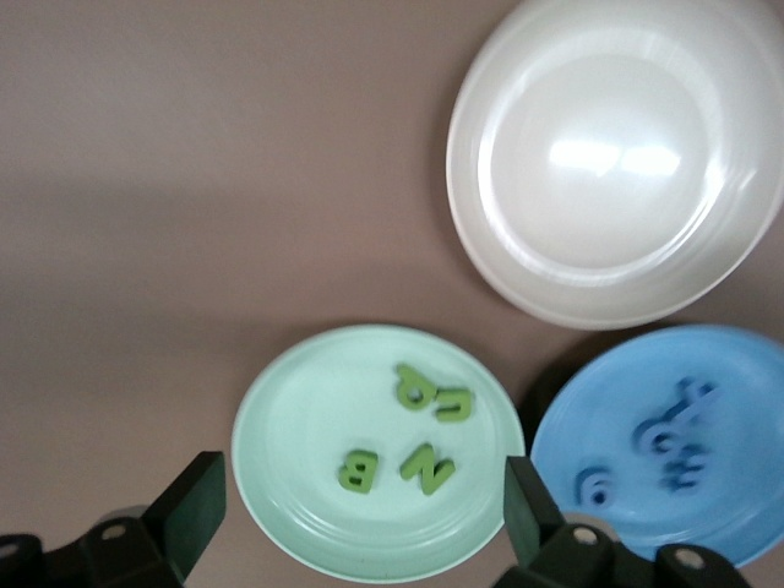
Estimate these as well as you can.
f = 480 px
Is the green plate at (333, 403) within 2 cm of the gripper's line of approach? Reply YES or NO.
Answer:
NO
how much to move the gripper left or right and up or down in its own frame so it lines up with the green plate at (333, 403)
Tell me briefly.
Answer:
Shift 3.4 cm to the left and 2.6 cm down.
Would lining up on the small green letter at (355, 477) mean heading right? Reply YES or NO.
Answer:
NO
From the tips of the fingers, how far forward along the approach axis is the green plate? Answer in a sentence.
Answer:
The green plate lies ahead of the gripper tips, along the gripper axis, by 16.9 cm.
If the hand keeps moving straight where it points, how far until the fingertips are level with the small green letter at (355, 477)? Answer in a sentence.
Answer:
The forward distance from the fingertips along the gripper's pointing direction to the small green letter at (355, 477) is 17.6 cm.
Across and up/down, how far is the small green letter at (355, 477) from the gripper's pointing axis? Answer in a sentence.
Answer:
Move the gripper 1.9 cm to the left and 8.4 cm down.
